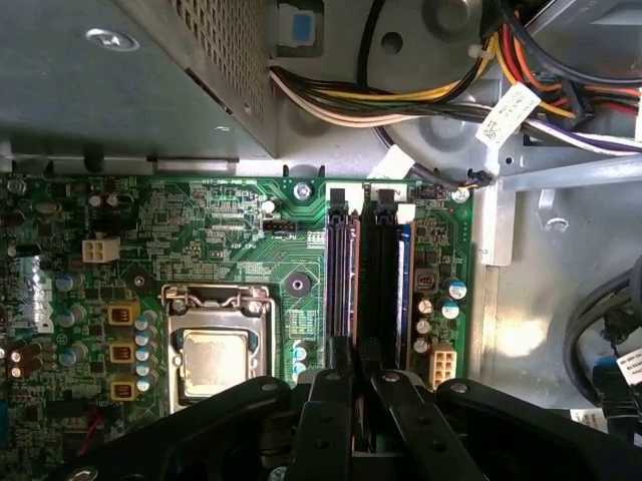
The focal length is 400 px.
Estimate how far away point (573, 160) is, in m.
0.182
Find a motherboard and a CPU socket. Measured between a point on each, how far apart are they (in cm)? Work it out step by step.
Motherboard: at (154, 293), depth ≈ 18.7 cm
CPU socket: at (222, 341), depth ≈ 18.4 cm
Difference in the image plane ≈ 3.9 cm
Depth difference = 18.7 - 18.4 = 0.3 cm
Straight-line distance = sqrt(difference in the image plane^2 + depth difference^2) = sqrt(3.9^2 + 0.3^2) = 3.9 cm
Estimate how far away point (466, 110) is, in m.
0.173
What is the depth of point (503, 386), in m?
0.207
